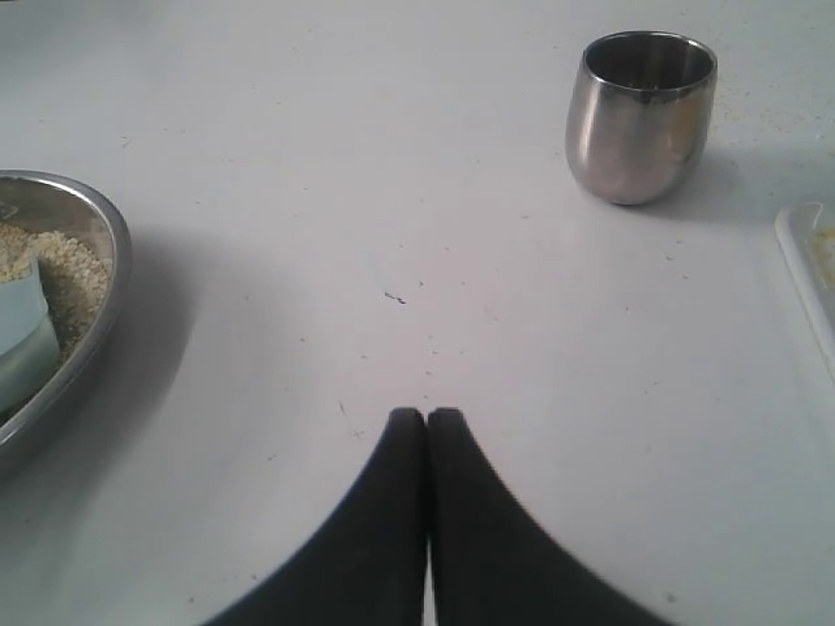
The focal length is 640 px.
To centre the white tray at (801, 254) in view, should the wrist camera pan right or left?
right
Moving the metal bowl at (116, 260) the greatest distance sideways to touch a side border, which border, right or left, would it touch?
right
If the image were cropped to keep only x >= width / 2, would the steel cup at (639, 116) be cut out?
no
